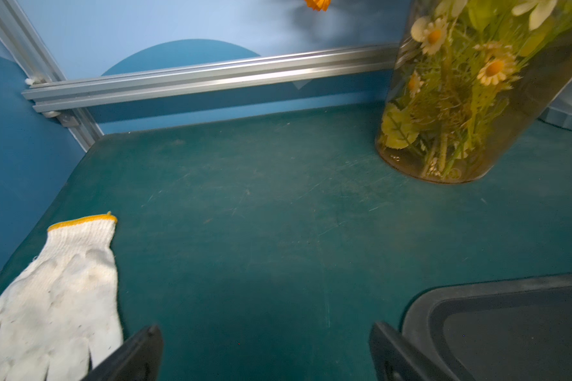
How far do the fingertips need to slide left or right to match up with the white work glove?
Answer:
Left 18.8 cm
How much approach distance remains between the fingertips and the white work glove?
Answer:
6.4 cm
